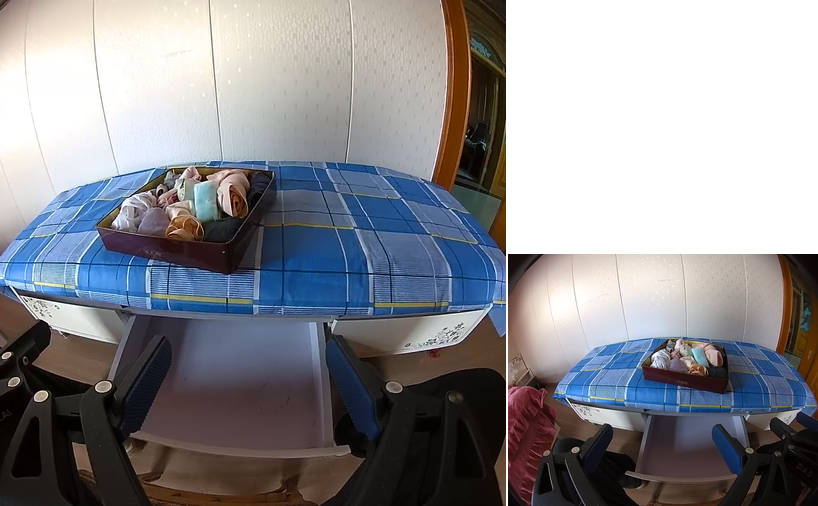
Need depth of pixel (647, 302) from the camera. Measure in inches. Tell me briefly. The range from the camera to pixel (647, 302) is 23.2 inches.
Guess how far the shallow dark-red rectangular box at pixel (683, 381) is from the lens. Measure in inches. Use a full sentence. The shallow dark-red rectangular box at pixel (683, 381) appears at a camera distance of 13.8 inches.
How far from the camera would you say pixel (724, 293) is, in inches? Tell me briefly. Judging by eye, pixel (724, 293) is 18.3 inches from the camera.
